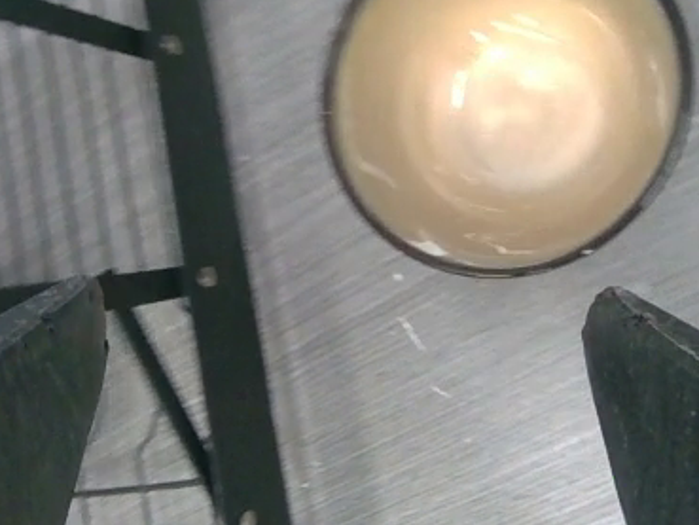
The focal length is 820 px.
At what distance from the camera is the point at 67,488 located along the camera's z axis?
13.4cm

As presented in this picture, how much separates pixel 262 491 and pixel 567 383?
128mm

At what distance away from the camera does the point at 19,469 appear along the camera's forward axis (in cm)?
11.5

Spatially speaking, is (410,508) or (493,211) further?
(410,508)

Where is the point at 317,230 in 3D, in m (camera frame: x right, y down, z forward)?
(-0.014, -0.015, 0.365)

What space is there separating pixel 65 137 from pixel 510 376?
0.250 meters

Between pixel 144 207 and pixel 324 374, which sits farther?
pixel 144 207

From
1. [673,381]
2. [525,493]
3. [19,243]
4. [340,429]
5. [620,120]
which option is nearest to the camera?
[673,381]

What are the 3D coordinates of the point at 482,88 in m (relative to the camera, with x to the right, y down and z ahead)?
(0.052, -0.069, 0.317)

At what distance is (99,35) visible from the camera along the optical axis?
298mm

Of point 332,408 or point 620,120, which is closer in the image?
point 620,120

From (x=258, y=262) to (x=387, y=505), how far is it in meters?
0.120

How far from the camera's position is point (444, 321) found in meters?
0.344

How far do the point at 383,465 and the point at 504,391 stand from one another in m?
0.063

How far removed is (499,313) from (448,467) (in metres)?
0.068

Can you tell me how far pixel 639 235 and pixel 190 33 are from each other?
0.202m

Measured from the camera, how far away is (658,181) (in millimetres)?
249

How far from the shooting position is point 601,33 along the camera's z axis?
279 mm

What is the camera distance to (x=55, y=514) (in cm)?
12.9

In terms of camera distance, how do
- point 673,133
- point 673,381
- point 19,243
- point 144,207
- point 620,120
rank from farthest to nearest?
point 19,243 → point 144,207 → point 620,120 → point 673,133 → point 673,381

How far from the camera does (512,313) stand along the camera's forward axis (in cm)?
33.2

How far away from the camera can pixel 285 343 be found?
1.226 feet

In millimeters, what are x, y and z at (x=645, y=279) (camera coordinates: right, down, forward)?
(113, 6, 311)
